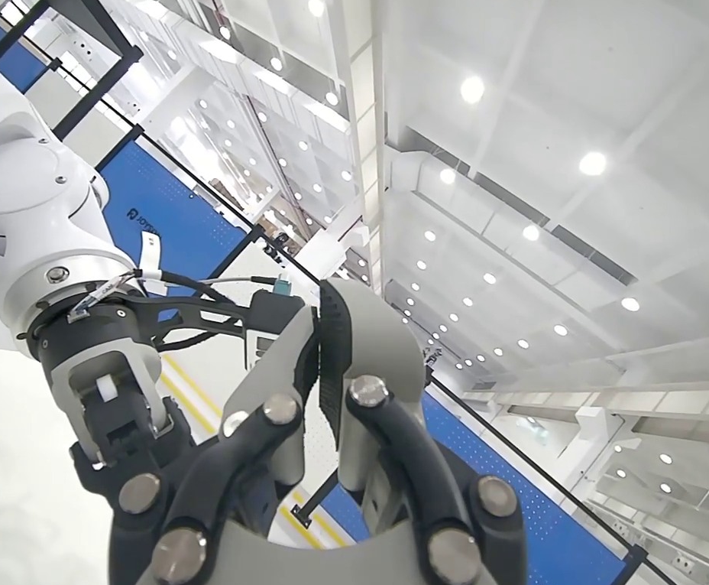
Q1. How far is the point at x=373, y=121 from where the picture was taken?
1: 26.6 feet
2: 18.4 feet
3: 12.7 feet
4: 8.8 feet
A1. 3: 12.7 feet

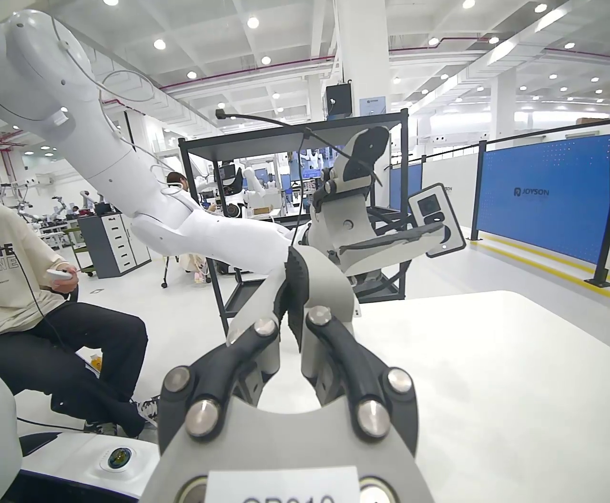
Q2. How far is the point at x=87, y=224 from where the picture was taken?
1: 65.4 feet
2: 8.6 feet
3: 16.9 feet
4: 33.3 feet
A2. 2: 8.6 feet

